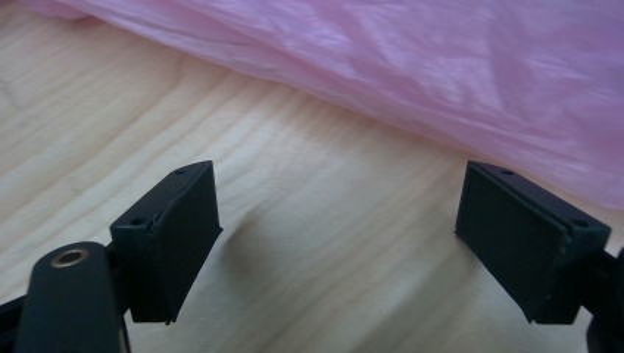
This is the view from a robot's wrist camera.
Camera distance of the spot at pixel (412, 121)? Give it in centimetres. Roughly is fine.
approx. 12 cm
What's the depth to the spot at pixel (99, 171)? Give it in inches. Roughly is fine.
approx. 5 in
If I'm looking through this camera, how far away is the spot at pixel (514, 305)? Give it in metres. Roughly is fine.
approx. 0.09 m
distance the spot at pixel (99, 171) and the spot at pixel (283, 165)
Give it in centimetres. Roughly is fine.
approx. 7 cm
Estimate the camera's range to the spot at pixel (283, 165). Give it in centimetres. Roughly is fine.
approx. 12 cm
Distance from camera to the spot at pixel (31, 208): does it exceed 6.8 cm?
yes
